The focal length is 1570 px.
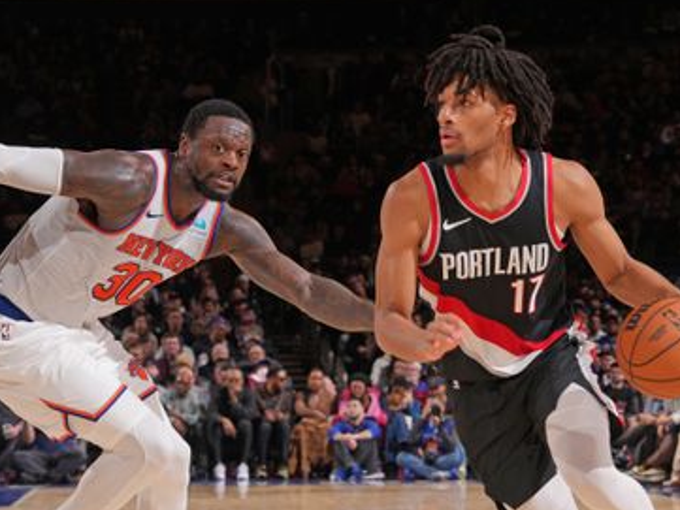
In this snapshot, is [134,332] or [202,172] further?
[134,332]

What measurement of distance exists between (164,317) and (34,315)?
50.0 feet

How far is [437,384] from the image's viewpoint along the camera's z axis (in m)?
18.4

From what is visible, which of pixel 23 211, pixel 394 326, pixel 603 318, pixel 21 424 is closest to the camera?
pixel 394 326

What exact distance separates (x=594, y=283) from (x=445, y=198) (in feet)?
59.9

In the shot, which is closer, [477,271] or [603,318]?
[477,271]

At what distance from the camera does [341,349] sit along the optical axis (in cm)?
2093

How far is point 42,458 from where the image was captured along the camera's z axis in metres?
16.6

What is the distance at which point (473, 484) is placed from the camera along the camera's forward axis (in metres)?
16.4

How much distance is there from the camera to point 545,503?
4578 mm

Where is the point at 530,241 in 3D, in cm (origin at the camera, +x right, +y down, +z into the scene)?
(56, -4, 465)

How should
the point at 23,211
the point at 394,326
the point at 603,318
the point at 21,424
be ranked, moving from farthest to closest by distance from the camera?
the point at 23,211, the point at 603,318, the point at 21,424, the point at 394,326

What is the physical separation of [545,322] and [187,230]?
118 centimetres

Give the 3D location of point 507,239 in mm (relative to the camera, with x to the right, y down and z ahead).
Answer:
(496, -45, 4645)

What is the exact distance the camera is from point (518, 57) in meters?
4.80

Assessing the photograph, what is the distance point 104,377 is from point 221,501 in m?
8.45

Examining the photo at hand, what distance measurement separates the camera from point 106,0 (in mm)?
29652

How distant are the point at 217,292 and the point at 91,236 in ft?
59.8

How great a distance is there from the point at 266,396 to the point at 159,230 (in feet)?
41.9

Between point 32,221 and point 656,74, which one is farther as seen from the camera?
point 656,74

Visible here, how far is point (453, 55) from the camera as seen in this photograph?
4.77 m

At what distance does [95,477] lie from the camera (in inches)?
199

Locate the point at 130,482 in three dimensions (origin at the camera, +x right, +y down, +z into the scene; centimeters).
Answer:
(-65, 71, 498)
